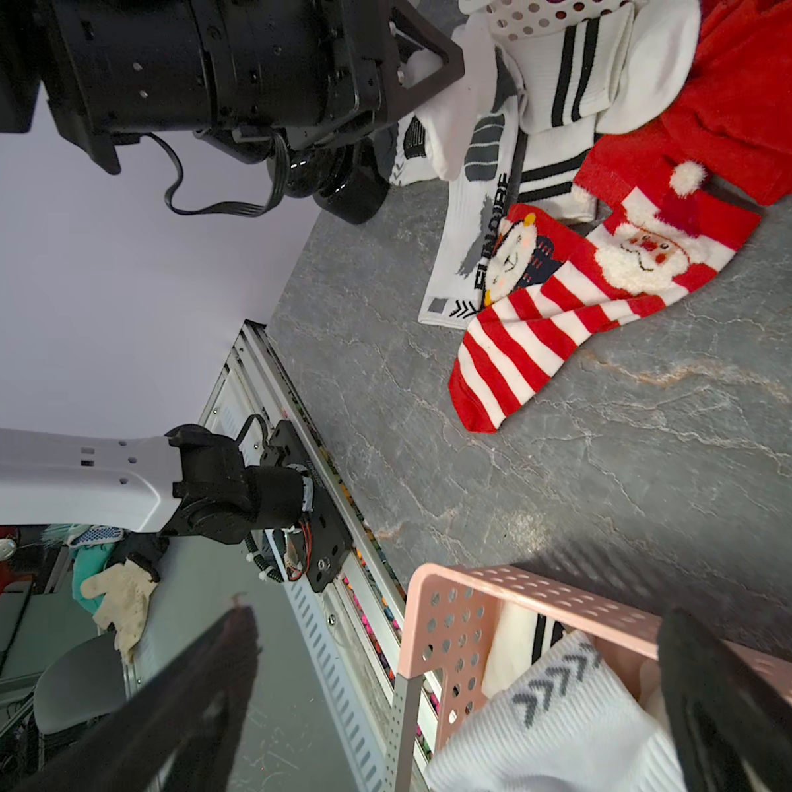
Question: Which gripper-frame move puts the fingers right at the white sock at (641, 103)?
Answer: 4.7 in to the right, then 4.4 in up, then 10.6 in forward

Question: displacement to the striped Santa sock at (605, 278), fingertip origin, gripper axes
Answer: 4.0 in to the right, then 0.6 in up, then 9.2 in forward

